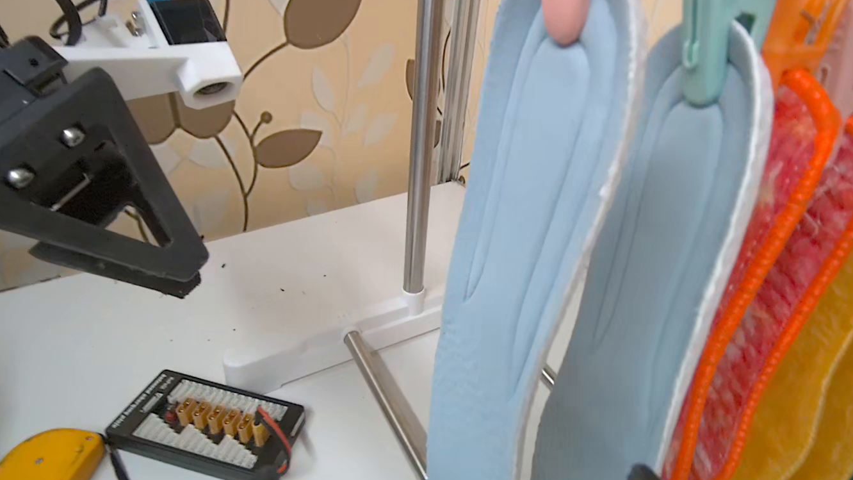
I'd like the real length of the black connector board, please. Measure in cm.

15.0 centimeters

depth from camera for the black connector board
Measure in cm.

36.7 centimeters

